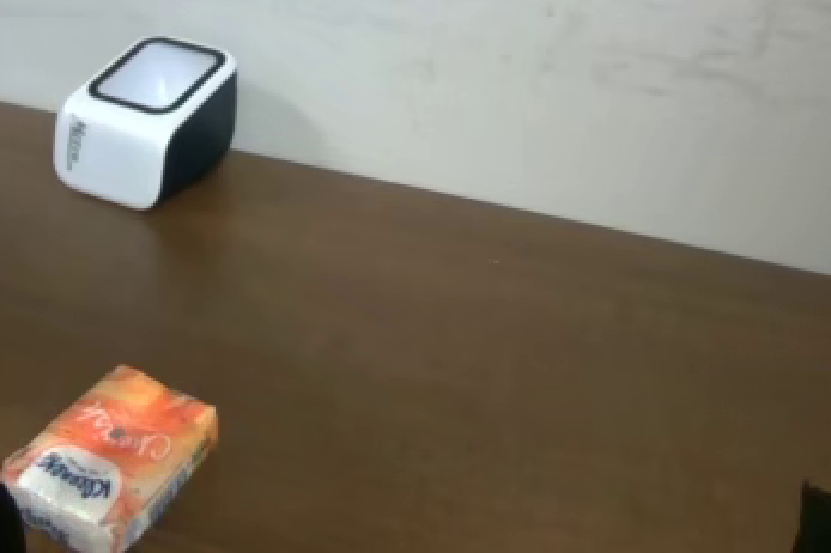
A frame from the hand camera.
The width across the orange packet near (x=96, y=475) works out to 7.5 cm.
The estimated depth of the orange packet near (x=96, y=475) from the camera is 29.2 cm.
